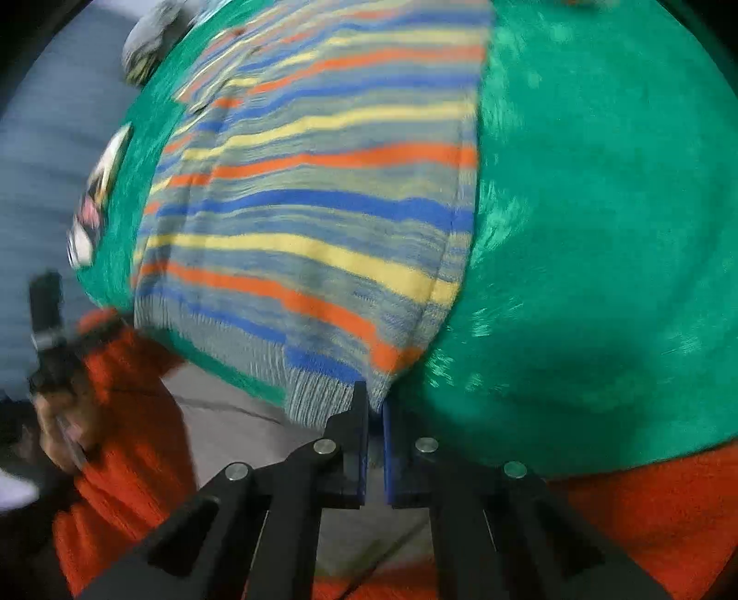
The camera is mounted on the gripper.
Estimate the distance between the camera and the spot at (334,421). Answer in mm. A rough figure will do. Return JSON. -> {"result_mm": 93}
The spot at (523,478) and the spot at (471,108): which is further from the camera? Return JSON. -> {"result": "spot at (471,108)"}
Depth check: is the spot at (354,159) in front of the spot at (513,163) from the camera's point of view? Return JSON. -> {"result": false}
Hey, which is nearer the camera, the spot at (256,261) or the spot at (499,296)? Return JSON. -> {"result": "spot at (499,296)"}
